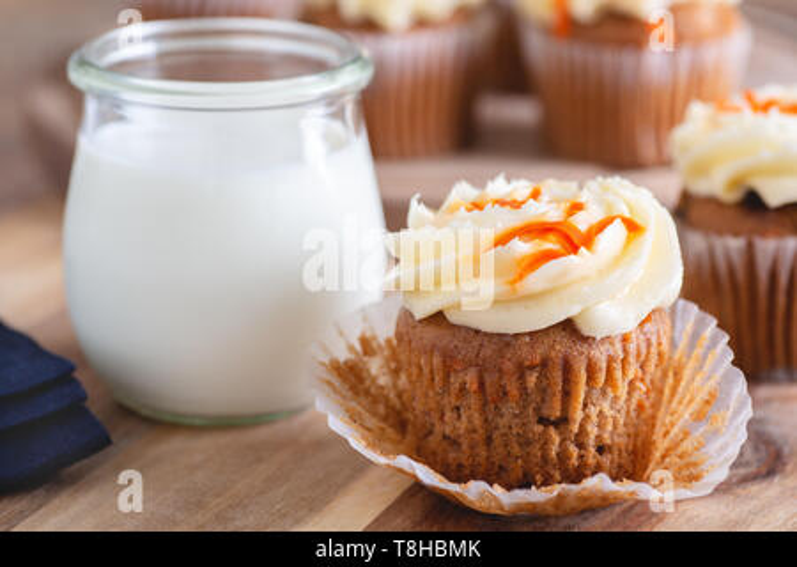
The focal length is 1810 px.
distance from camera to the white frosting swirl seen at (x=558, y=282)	15.9 inches
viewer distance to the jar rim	17.0 inches
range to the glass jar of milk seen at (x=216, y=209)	17.3 inches
